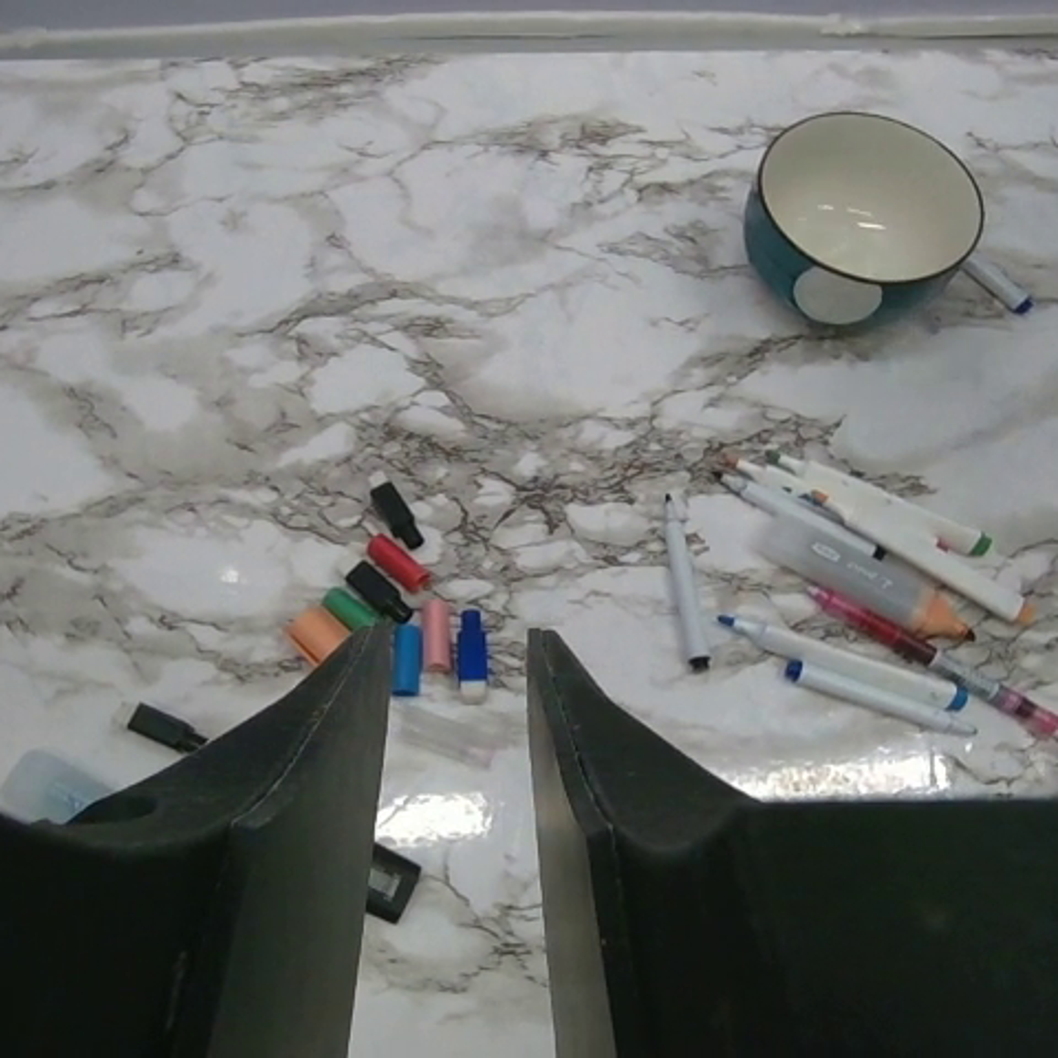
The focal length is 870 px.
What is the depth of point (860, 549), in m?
0.401
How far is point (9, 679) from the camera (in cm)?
37.7
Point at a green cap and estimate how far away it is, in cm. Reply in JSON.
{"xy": [340, 605], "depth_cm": 38.4}
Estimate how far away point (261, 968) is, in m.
0.071
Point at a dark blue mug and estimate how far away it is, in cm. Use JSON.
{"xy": [865, 214], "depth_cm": 48.2}
